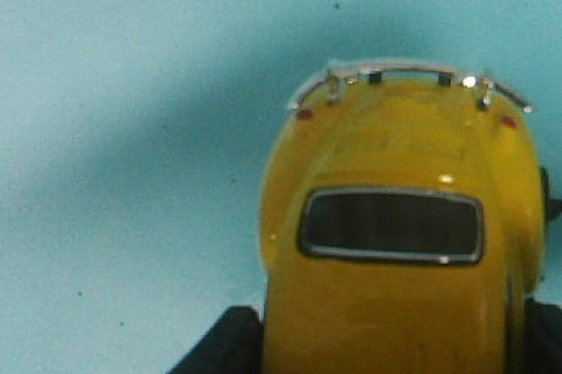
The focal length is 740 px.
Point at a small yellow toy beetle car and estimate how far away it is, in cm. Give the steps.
Location: (406, 216)
Edge pixels: (265, 319), (521, 323)
Size in pixels = √((521 − 265)² + (323 − 319)²) = 256 px
True size ≈ 3.6 cm
Distance = focal length × true size / size in pixels = 740 × 3.6 / 256 = 10.4 cm
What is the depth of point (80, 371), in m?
0.19
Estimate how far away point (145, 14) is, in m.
0.18
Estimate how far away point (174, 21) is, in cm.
18.1
